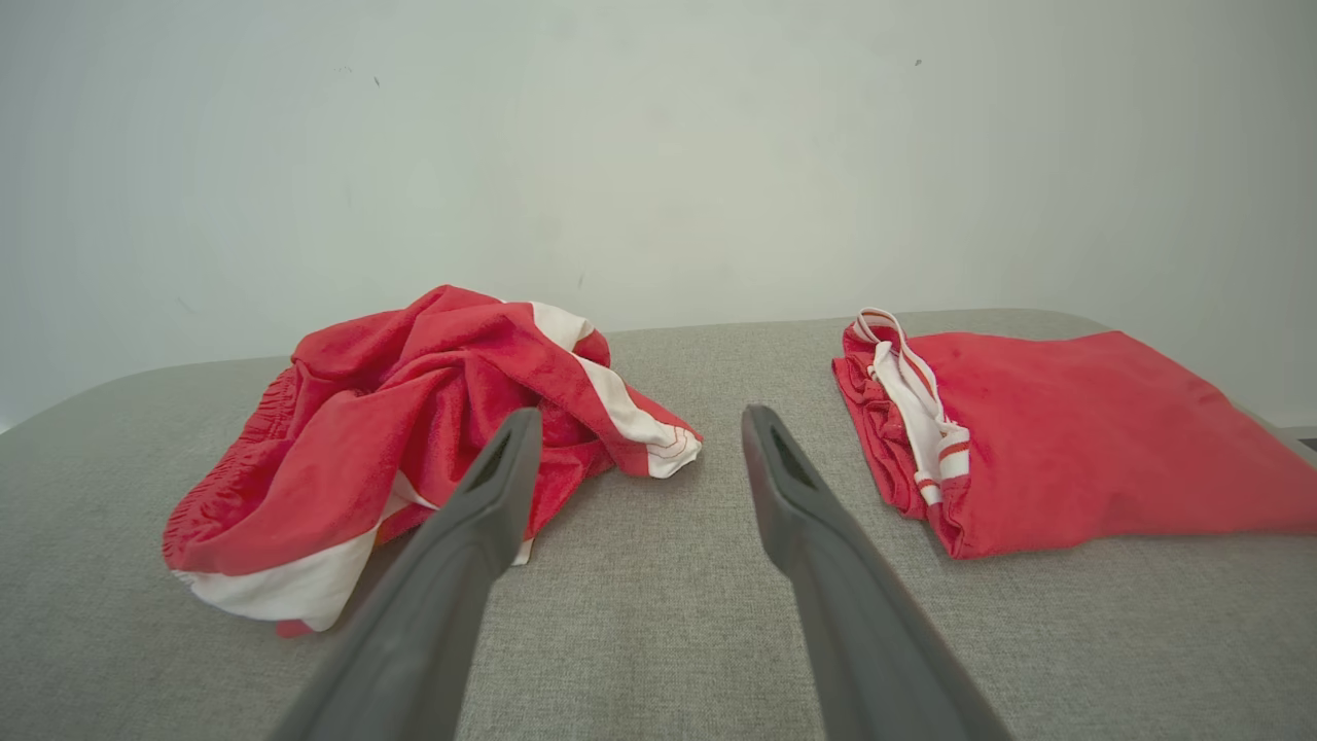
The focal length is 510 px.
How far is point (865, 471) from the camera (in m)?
0.259
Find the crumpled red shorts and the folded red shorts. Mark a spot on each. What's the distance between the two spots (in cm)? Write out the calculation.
Crumpled red shorts: at (411, 411), depth ≈ 21.7 cm
Folded red shorts: at (1079, 433), depth ≈ 23.2 cm
Offset in the image plane ≈ 30.4 cm
Depth offset = 23.2 - 21.7 = 1.5 cm
Straight-line distance = √(offset in the image plane² + depth offset²) = √(30.4² + 1.5²) = 30.4 cm
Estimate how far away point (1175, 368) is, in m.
0.279
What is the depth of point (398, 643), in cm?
6.1
